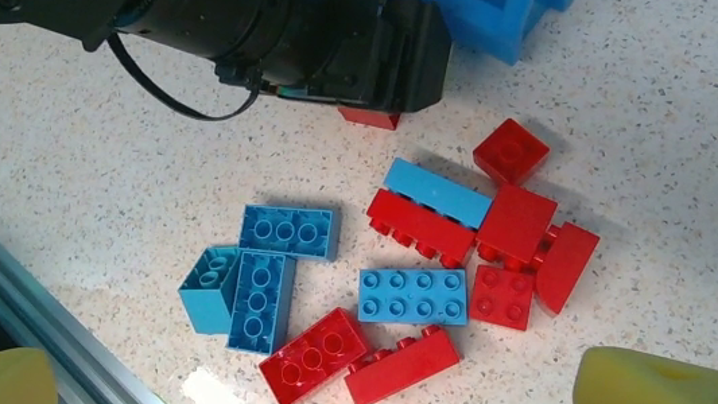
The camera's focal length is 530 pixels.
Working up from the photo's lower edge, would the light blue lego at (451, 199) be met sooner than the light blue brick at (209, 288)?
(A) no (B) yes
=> (A) no
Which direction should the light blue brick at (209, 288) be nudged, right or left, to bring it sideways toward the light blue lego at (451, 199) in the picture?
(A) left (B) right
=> (B) right
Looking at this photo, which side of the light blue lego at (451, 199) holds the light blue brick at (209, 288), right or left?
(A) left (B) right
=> (A) left
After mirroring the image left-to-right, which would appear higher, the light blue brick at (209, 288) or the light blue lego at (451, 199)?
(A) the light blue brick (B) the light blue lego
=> (B) the light blue lego
